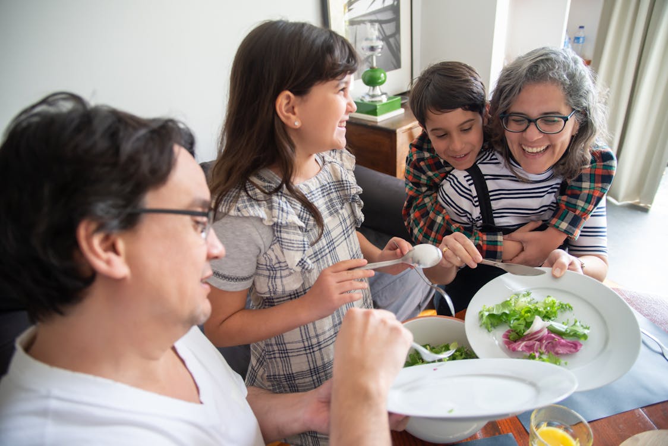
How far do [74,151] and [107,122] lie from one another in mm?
65

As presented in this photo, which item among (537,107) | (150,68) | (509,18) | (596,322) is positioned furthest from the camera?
(509,18)

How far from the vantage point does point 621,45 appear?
10.3 ft

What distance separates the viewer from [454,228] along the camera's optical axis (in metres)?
1.34

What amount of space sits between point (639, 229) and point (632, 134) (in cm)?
81

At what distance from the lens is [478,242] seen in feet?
4.16

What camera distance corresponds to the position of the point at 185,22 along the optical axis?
2.10 metres

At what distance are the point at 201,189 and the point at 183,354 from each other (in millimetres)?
372

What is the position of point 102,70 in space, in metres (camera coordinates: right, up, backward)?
(-1.13, 0.74, -1.87)

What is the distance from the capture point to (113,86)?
1.92 metres

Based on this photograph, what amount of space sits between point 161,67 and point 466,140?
5.51 feet

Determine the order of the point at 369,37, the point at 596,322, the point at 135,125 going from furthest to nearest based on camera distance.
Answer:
the point at 369,37 > the point at 596,322 > the point at 135,125

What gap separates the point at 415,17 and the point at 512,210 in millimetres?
2842

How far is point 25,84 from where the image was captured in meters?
1.67

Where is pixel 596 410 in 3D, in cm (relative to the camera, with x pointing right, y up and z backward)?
(56, -40, -82)

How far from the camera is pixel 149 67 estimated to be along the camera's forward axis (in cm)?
202

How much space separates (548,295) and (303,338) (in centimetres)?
68

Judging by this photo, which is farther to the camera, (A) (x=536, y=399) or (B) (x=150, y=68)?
(B) (x=150, y=68)

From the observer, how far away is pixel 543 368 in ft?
2.21

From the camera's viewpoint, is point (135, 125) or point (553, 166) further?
point (553, 166)

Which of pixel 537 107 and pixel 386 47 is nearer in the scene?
pixel 537 107

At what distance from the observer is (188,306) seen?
24.5 inches

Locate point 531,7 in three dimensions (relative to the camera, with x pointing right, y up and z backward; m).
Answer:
(1.72, 1.88, -3.34)
